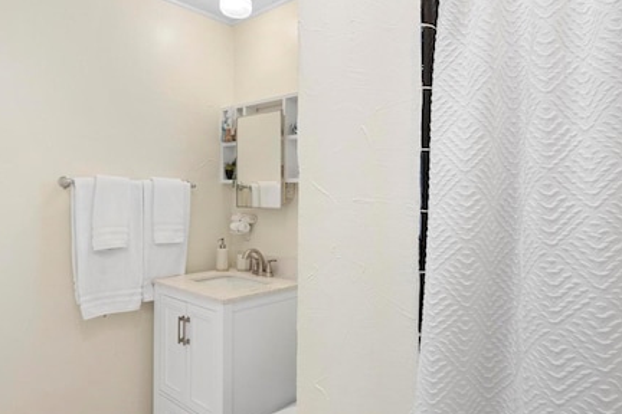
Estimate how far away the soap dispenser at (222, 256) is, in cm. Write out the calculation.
Edge pixels: (222, 237), (222, 270)
Physical size: about 19.2 cm
Apparent size = 270 - 237 = 33 px
Focal length: about 430 px
Depth = focal length * physical size / apparent size = 430 * 19.2 / 33 = 250.2 cm
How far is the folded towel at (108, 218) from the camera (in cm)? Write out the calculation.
Edge pixels: (110, 176), (107, 250)
Physical size: about 35.2 cm
Apparent size = sqrt((110 - 107)^2 + (250 - 176)^2) = 74 px
Depth = focal length * physical size / apparent size = 430 * 35.2 / 74 = 204.5 cm
